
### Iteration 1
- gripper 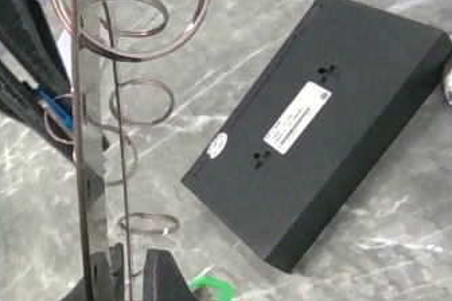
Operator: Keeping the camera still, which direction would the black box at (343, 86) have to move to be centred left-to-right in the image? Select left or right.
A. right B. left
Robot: B

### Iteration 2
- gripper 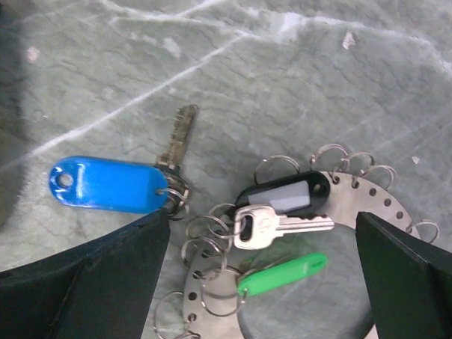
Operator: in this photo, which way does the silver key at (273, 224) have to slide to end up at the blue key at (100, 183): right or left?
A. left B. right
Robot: A
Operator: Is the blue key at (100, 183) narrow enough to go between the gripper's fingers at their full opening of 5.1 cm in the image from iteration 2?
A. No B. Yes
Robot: B
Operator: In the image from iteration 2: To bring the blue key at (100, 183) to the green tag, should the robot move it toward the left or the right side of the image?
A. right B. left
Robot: A
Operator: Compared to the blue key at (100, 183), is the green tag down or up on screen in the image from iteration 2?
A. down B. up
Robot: A
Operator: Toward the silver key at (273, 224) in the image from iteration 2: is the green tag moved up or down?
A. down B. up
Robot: B
